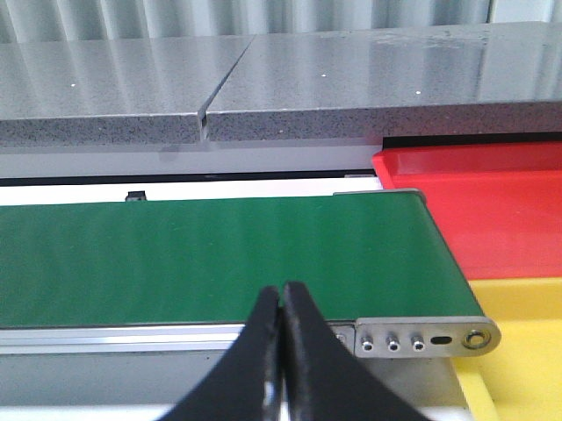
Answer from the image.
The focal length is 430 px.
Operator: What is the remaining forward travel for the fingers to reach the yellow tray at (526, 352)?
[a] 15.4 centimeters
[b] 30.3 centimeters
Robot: [a] 15.4 centimeters
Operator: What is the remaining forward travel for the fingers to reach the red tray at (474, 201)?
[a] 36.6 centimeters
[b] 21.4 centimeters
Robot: [a] 36.6 centimeters
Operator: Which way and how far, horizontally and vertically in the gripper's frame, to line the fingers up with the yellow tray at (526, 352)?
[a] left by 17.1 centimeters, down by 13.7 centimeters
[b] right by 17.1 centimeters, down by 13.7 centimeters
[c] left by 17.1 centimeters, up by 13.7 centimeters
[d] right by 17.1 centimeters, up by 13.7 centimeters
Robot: [b] right by 17.1 centimeters, down by 13.7 centimeters
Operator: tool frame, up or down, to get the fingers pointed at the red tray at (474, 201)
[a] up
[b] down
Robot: [b] down
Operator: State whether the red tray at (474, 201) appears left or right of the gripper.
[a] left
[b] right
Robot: [b] right
